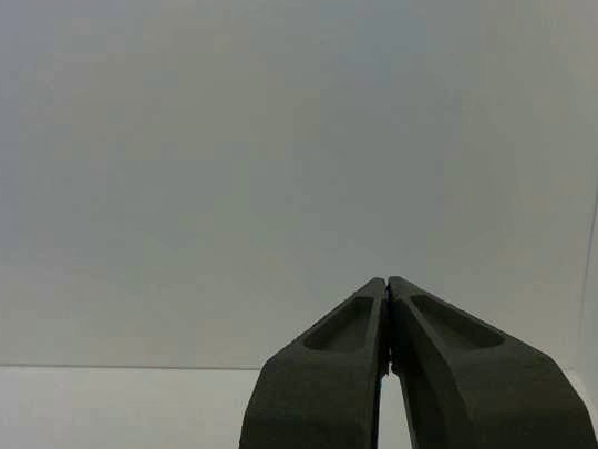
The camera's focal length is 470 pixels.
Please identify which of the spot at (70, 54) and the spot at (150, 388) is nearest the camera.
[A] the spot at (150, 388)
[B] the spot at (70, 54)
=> B
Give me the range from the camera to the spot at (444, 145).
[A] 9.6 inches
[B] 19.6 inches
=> B
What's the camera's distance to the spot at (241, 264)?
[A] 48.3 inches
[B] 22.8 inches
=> B
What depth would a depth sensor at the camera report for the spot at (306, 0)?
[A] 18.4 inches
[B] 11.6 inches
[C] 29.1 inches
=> A
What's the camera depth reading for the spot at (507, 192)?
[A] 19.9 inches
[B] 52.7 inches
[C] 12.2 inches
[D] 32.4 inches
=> A
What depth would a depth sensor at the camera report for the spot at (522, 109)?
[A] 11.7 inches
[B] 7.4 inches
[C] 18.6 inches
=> C
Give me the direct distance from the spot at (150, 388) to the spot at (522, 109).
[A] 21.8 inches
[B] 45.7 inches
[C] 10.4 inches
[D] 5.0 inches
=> A
